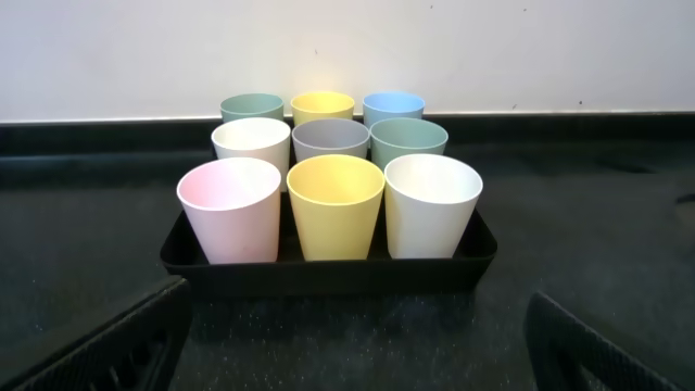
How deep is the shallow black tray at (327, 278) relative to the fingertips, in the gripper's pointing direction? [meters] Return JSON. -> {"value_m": 0.152}
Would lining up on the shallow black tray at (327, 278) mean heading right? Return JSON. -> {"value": false}
